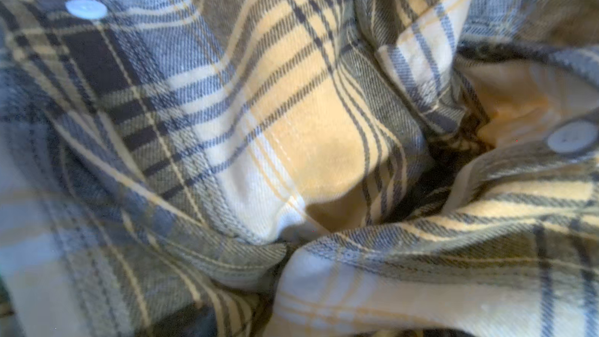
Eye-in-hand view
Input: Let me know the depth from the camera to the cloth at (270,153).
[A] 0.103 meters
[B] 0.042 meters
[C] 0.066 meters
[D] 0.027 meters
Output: [A] 0.103 meters
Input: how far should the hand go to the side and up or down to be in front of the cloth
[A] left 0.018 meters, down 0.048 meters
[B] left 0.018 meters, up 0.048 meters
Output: [B] left 0.018 meters, up 0.048 meters
